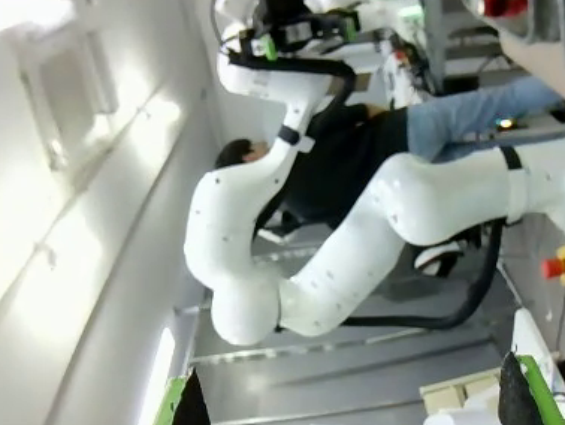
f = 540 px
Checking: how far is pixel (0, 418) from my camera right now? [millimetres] 1934 millimetres
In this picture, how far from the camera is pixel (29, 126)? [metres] 2.499 metres
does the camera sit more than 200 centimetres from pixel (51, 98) yep
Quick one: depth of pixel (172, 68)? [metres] 4.691 metres
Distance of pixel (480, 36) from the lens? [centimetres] 233.5 centimetres
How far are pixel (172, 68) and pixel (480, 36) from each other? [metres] 3.048 metres
